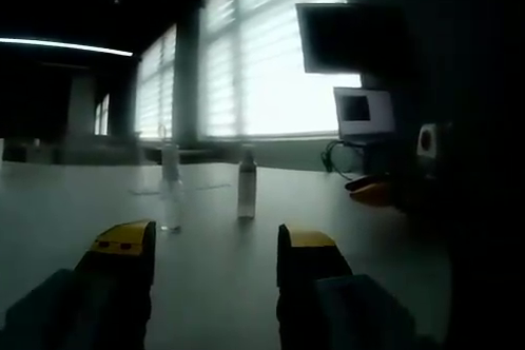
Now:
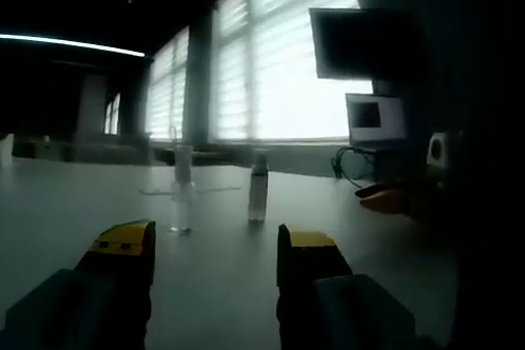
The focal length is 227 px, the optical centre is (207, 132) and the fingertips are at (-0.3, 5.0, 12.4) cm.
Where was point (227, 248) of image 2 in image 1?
[217, 246]
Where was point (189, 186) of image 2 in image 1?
[176, 184]
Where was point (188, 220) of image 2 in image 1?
[178, 219]
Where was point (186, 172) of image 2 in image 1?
[173, 171]
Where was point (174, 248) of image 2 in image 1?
[165, 246]
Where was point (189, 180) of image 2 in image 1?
[176, 179]
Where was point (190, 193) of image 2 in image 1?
[177, 192]
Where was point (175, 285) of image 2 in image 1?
[170, 284]
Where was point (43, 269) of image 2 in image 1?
[39, 270]
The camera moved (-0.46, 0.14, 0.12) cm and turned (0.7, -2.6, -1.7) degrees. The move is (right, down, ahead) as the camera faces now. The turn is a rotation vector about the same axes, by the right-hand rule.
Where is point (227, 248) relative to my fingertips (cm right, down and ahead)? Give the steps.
Same point in image 1: (217, 246)
Lens distortion: too large to triangulate
Estimated depth ≈ 24.2 cm
Right of the camera ≈ 2.3 cm
Down from the camera ≈ 13.6 cm
Offset = (right, down, depth) − fingertips = (2.3, 13.6, 24.2) − (-0.3, 5.0, 12.4) = (2.6, 8.6, 11.8) cm
Between the fingers? no
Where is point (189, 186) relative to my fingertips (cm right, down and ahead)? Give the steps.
Same point in image 1: (176, 184)
Lens distortion: small
With the camera's turn undone = (176, 184) rotated by (-0.7, 2.6, 1.7) degrees = (185, 186)
Parallax in x = 185 − 189 = -4 px, too small to triangulate
Estimated depth ≈ 30.1 cm
Right of the camera = (x − centre x) × depth ÷ focal length = (189 − 207) × 30.1 ÷ 227 = -2.4 cm
Down from the camera = (y − centre y) × depth ÷ focal length = (186 − 132) × 30.1 ÷ 227 = 7.2 cm
Offset = (right, down, depth) − fingertips = (-2.4, 7.2, 30.1) − (-0.3, 5.0, 12.4) = (-2.1, 2.2, 17.7) cm
Between the fingers? no
